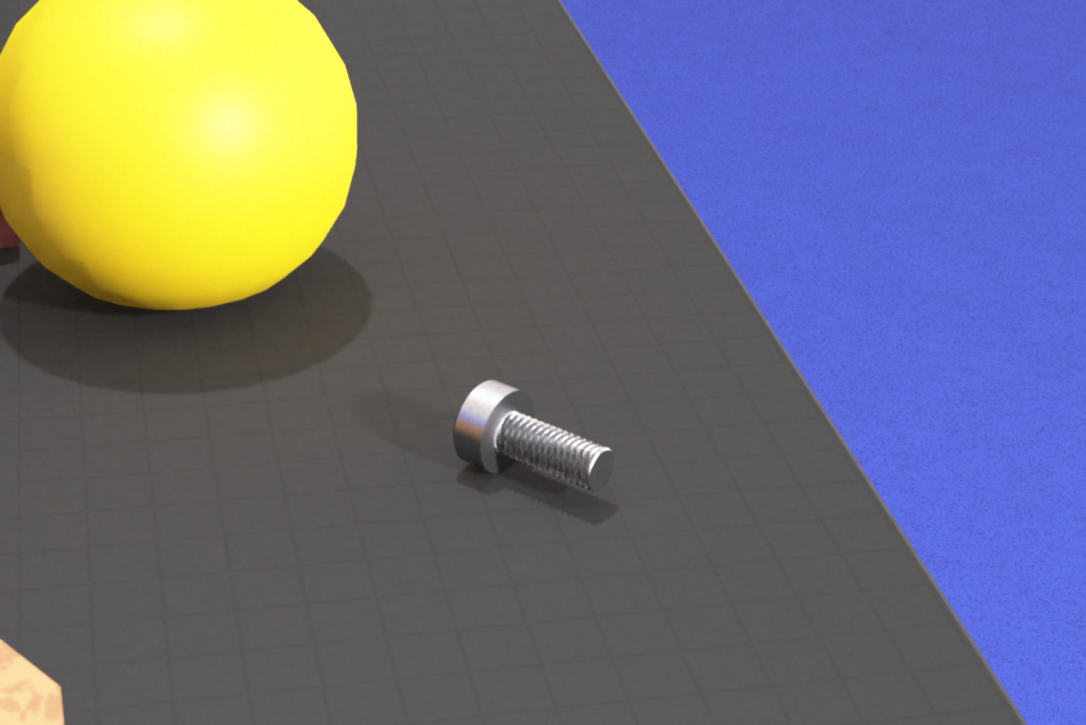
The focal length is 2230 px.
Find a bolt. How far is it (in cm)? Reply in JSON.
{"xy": [515, 435], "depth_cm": 38.3}
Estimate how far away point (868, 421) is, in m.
2.263
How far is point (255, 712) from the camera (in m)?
0.328
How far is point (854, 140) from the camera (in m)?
2.926
